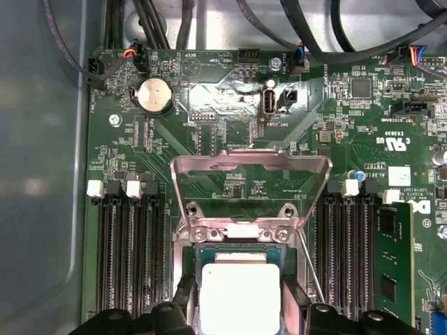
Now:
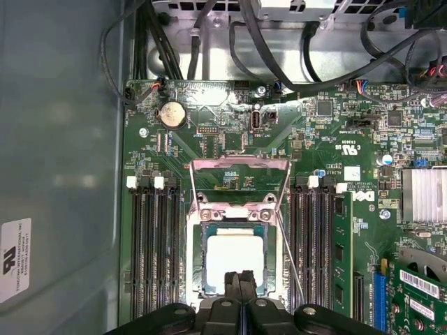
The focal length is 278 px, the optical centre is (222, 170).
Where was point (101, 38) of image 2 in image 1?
out of view
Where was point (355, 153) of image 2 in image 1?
[404, 148]
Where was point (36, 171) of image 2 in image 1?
out of view
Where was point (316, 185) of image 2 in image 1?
[355, 192]
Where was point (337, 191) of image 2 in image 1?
[385, 201]
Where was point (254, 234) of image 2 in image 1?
[267, 260]
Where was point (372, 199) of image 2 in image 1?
[427, 211]
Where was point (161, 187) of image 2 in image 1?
[137, 195]
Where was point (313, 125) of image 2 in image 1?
[346, 111]
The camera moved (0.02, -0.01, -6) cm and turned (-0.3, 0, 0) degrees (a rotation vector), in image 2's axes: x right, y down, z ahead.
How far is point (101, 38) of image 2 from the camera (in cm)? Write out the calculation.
In image 1: out of view, so can't triangulate
Estimated depth ≈ 18.3 cm
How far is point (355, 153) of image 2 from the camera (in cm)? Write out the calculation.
In image 1: (404, 148)
Lens distortion: small
Corrected for the turn = (404, 148) rotated by (0.3, 0, 0) degrees = (404, 147)
Shift in x = 404 - 355 = 49 px
Pixels from centre = 404 - 222 = 182 px
Depth = (focal length * move right - pixels from centre * move ahead) / shift = (278 * 0.02 - 182 * (-6)) / 49 = (5.56 - (-1092)) / 49 = 1097.56 / 49 = 22.4 cm
